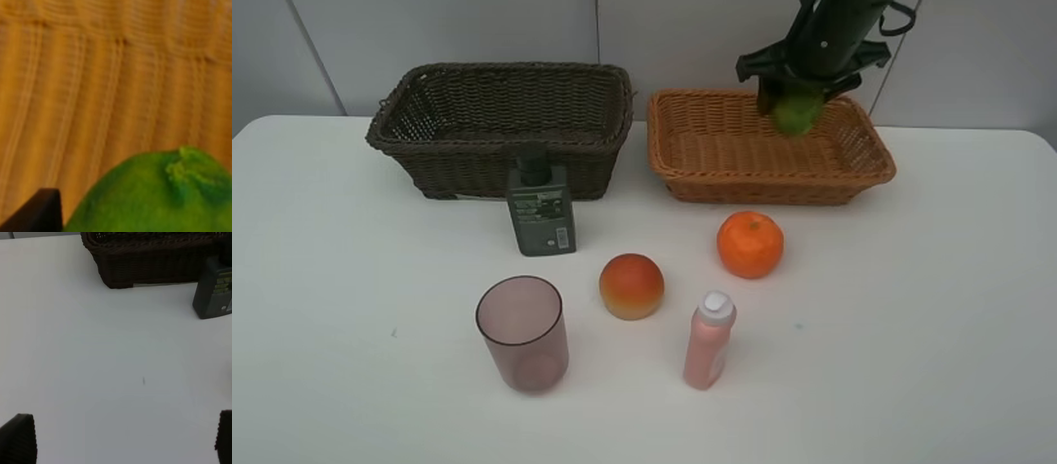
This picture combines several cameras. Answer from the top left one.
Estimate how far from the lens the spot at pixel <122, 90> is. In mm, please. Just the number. 223
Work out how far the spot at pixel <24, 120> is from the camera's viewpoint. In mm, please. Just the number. 226
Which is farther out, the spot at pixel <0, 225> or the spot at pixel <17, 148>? spot at pixel <17, 148>
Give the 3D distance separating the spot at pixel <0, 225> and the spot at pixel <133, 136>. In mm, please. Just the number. 118
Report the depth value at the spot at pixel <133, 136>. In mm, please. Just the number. 220
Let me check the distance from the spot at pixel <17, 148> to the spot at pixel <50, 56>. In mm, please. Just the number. 55
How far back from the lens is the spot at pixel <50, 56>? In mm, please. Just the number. 225
